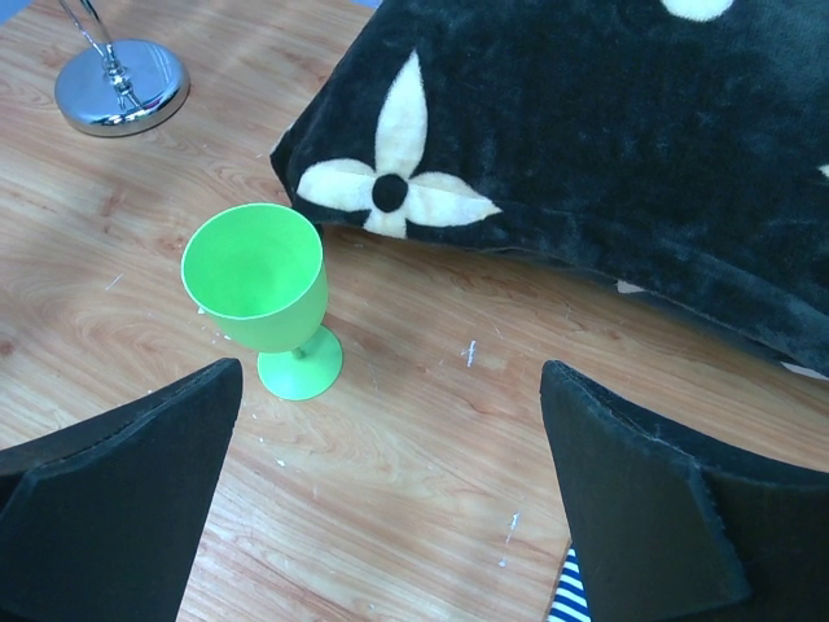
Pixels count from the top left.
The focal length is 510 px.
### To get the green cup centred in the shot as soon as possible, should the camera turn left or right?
Left

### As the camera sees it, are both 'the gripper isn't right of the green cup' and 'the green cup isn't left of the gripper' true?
No

